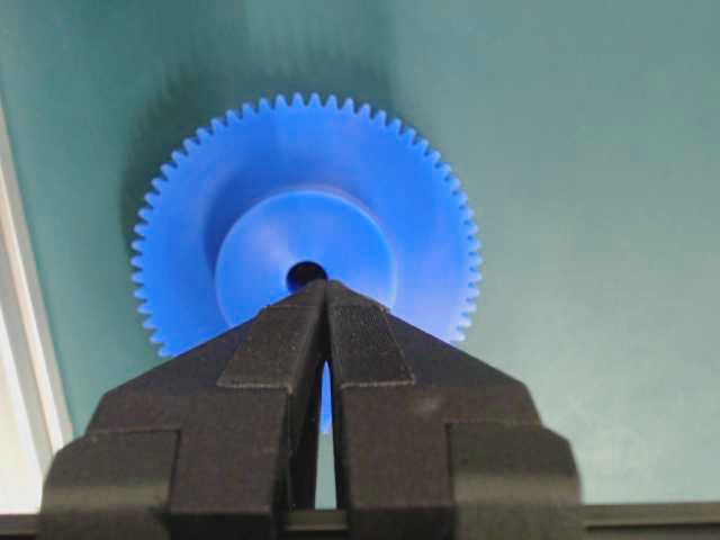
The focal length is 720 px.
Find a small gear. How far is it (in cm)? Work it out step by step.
Location: (288, 194)
Opposite edges: (135, 230), (472, 212)
Size in the image = sqrt((472 - 135)^2 + (230 - 212)^2) = 337 px
Real size: about 9.7 cm
Depth = focal length * real size / size in the image = 720 * 9.7 / 337 = 20.7 cm
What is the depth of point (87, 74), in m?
0.210
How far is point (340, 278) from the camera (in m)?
0.201
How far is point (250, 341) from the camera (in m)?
0.119
